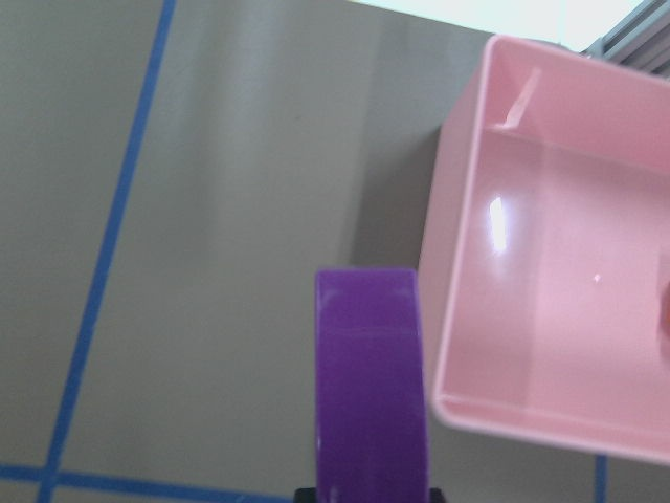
Q: In three-dimensional space, how far apart are the point at (136, 408) and the point at (626, 386)?
A. 375 mm
B. 664 mm
A: A.
Q: In three-dimensional space, how far apart are the point at (533, 427) and the point at (492, 44)?
A. 138 mm
B. 72 mm
C. 37 mm
D. 265 mm
A: D.
Q: In three-dimensional space, how far apart are the point at (211, 233) and the point at (110, 31)?
A. 184 mm
B. 392 mm
A: A.
Q: depth of the point at (211, 233)
A. 370 mm
B. 97 mm
C. 189 mm
A: A.
Q: Find the distance between the point at (57, 465) and the camera.
A. 530 mm
B. 330 mm
A: B.
Q: Is the point at (110, 31) less than 300 mm out from the lens?
A. No
B. Yes
A: A.
